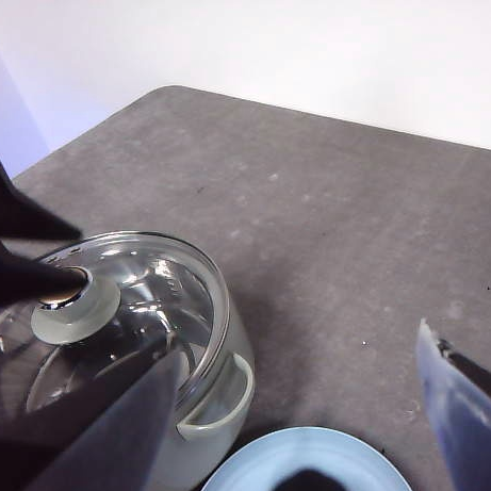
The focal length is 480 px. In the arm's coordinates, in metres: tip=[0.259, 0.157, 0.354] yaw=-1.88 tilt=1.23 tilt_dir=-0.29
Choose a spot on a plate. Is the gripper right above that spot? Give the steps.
Plate: at (378, 469)
Going straight down, the gripper lands: below the image
Gap right in the image ≈ 0.053 m
Gap up in the image ≈ 0.111 m
Image right, in the arm's axes = (cos(yaw), sin(yaw)) = (cos(-1.88), sin(-1.88)) = (-0.304, -0.953)
Image up, in the arm's axes = (-sin(yaw), cos(yaw)) = (0.953, -0.304)
Move = gap right · image right + gap up · image up = 0.053 · (-0.304, -0.953) + 0.111 · (0.953, -0.304) = (0.090, -0.084) m
Goal = tip + move = (0.259, 0.157) + (0.090, -0.084) = (0.349, 0.073) m
Distance to move = √(0.090² + (-0.084)²) = 0.123 m
Lined up (within 0.02 m)? 0.123 ≥ 0.02, so no
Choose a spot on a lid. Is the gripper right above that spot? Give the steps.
Lid: at (156, 289)
Going straight down, the gripper lands: below the image
Gap right in the image ≈ -0.164 m
Gap up in the image ≈ 0.272 m
Image right, in the arm's axes = (cos(yaw), sin(yaw)) = (cos(-1.88), sin(-1.88)) = (-0.304, -0.953)
Image up, in the arm's axes = (-sin(yaw), cos(yaw)) = (0.953, -0.304)
Move = gap right · image right + gap up · image up = -0.164 · (-0.304, -0.953) + 0.272 · (0.953, -0.304) = (0.309, 0.074) m
Goal = tip + move = (0.259, 0.157) + (0.309, 0.074) = (0.568, 0.231) m
Distance to move = √(0.309² + 0.074²) = 0.318 m
Lined up (within 0.02 m)? 0.318 ≥ 0.02, so no
